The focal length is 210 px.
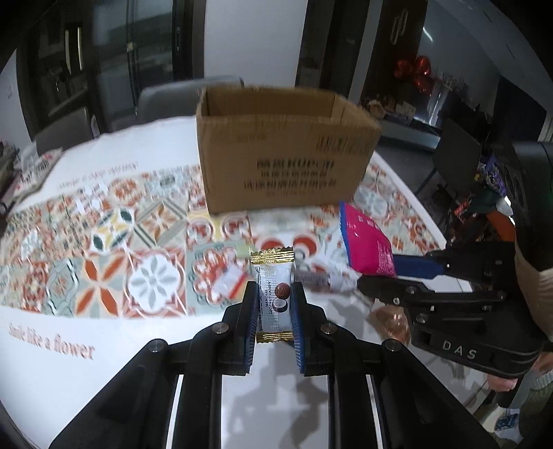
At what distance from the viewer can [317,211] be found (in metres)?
0.331

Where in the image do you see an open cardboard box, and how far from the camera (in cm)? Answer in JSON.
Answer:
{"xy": [283, 152], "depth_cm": 23.6}

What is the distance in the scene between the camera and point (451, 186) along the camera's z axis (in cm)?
107.6

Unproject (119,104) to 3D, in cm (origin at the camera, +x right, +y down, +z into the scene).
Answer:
(-109.6, -92.9, 99.4)

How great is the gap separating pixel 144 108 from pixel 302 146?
0.616 meters

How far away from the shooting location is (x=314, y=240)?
295 millimetres

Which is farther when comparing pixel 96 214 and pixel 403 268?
pixel 96 214

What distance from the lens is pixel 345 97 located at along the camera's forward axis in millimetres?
2282

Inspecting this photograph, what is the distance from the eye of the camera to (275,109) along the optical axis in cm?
31.8

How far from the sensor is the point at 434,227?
341 millimetres

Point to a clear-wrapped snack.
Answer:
(391, 321)

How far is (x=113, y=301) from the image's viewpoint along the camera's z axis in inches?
8.04

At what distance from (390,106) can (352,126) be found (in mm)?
2622

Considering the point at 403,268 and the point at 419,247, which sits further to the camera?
the point at 419,247

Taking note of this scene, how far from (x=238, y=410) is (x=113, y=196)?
398mm

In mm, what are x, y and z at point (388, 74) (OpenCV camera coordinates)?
(1337, -1883, 1675)

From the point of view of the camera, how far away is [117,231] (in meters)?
0.269

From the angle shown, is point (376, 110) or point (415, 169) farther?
point (415, 169)

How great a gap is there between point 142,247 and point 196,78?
1252 mm
